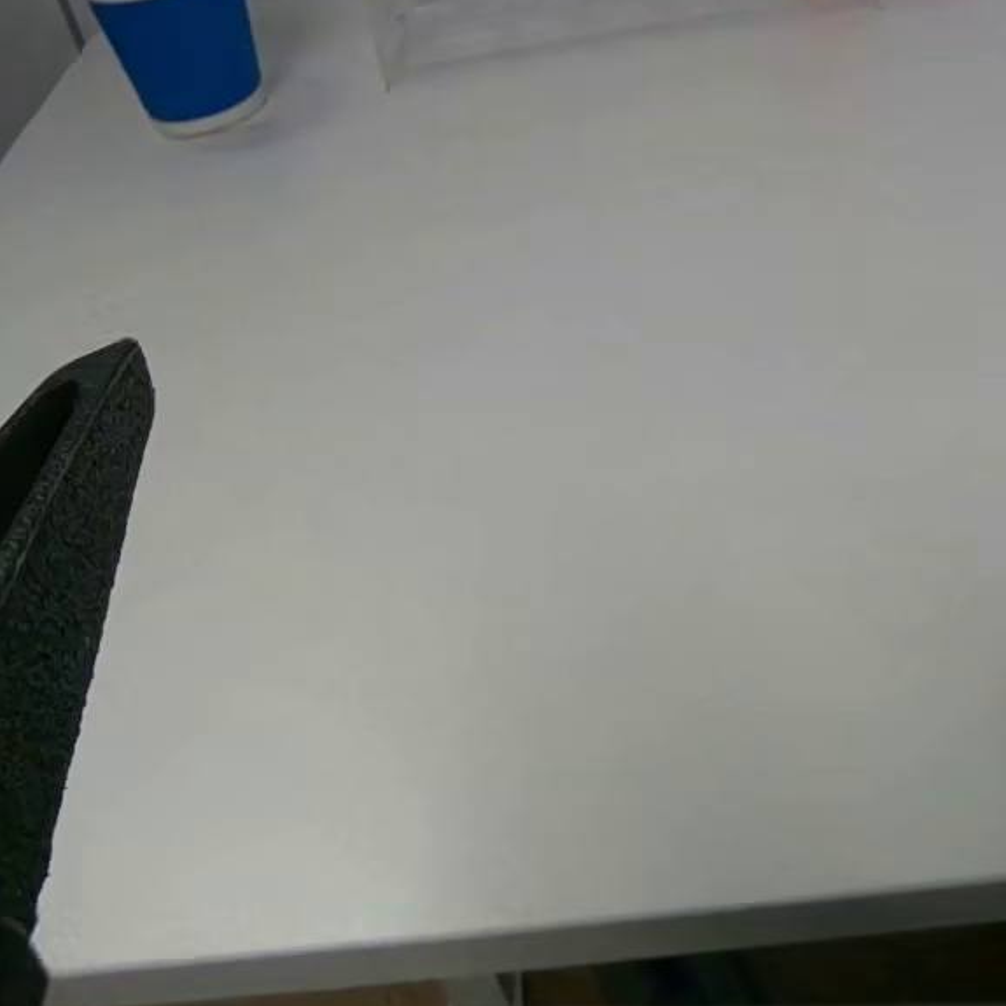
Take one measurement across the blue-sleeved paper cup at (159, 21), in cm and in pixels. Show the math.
Physical size ≈ 6.6 cm
Edge pixels: (105, 33), (245, 4)
Apparent size = √((245 - 105)² + (33 - 4)²) = 143 px
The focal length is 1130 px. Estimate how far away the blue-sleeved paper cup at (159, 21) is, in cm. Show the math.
Depth = focal length × physical size / apparent size = 1130 × 6.6 / 143 = 52.2 cm
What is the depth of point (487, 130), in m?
0.50
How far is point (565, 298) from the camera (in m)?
0.39
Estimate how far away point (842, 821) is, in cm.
23.3
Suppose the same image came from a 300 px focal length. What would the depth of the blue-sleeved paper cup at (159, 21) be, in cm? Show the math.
Depth = focal length × physical size / apparent size = 300 × 6.6 / 143 = 13.8 cm
